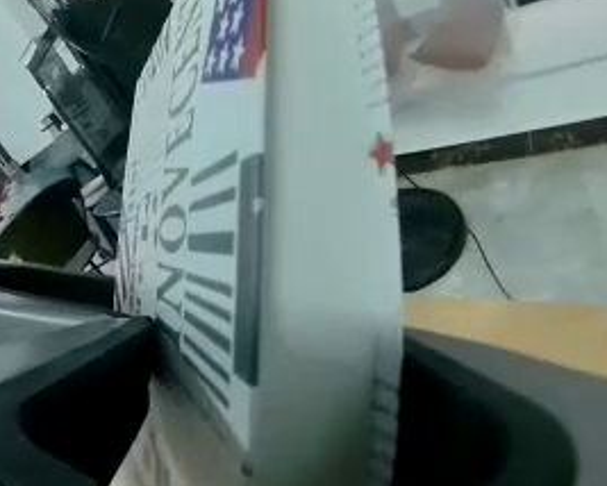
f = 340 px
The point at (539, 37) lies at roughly 73.7 cm from the camera.
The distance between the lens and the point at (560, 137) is 87.6 cm.
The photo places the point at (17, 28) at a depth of 136.7 cm.
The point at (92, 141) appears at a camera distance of 97.9 cm.
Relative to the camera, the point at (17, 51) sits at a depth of 153.6 cm.
